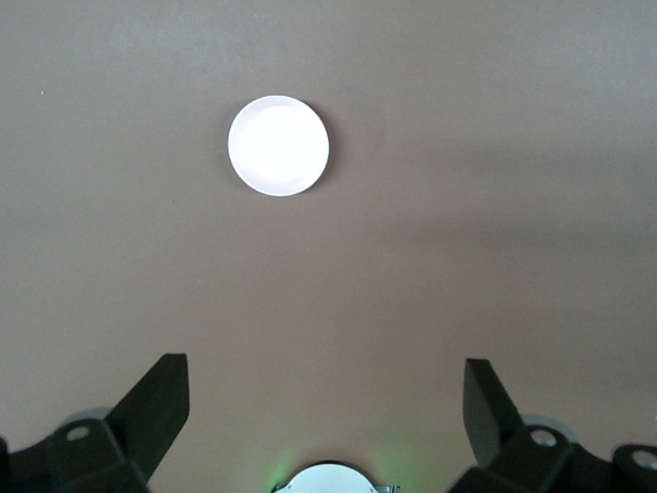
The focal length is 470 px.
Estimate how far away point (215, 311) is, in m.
0.65
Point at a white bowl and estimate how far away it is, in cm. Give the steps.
Pixel: (278, 141)
Edge pixels: (229, 145), (328, 145)
Span in pixels = 328 - 229 = 99 px
Actual span ~ 12.2 cm
Distance = focal length * actual span / span in pixels = 470 * 12.2 / 99 = 57.9 cm
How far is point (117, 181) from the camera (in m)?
0.61
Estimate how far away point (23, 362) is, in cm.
66.6
